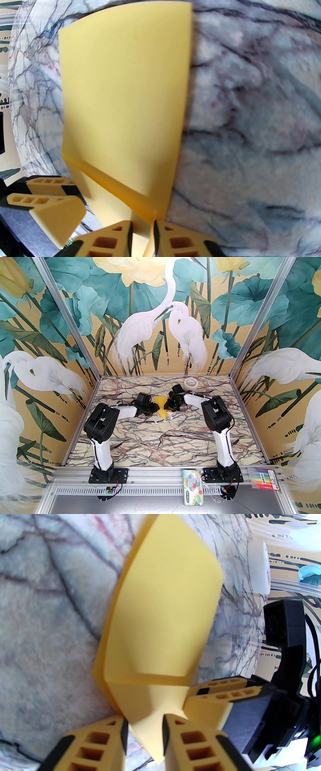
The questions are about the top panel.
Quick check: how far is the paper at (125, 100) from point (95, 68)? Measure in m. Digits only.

0.030

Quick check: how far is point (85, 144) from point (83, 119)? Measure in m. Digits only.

0.017

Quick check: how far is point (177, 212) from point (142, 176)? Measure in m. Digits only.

0.028

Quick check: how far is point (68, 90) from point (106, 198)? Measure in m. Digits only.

0.084

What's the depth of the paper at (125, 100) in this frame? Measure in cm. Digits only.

8.3

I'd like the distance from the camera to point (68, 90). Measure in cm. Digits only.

11.5

